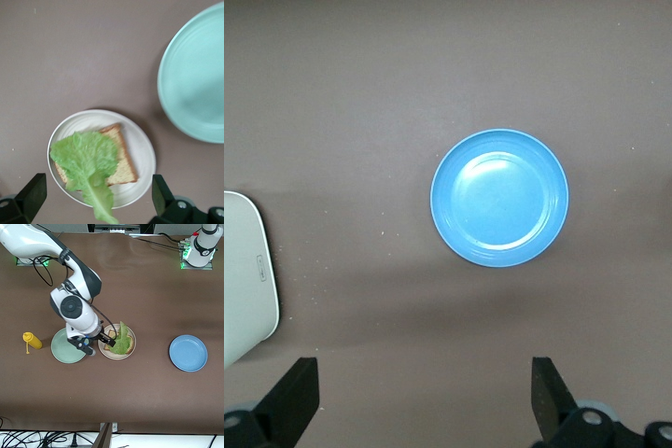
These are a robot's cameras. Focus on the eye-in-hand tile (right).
Query: How far is the blue plate at (x=498, y=196) away from pixel (x=235, y=45) (millimetres)?
Result: 438 mm
Query: Pixel (x=235, y=45) is how far from the camera (millimetres)?
Result: 520 mm
Query: Guess how far the blue plate at (x=498, y=196) is from the lens. (Unit: millimetres)
Result: 535 mm
Query: distance from camera to pixel (x=320, y=378) (millimetres)?
Result: 572 mm
Query: Distance, pixel (x=337, y=216) to pixel (x=331, y=174) (millimetres)?
Result: 62 mm
Query: What's the camera depth reading for pixel (x=284, y=151) (millimetres)?
Result: 535 mm
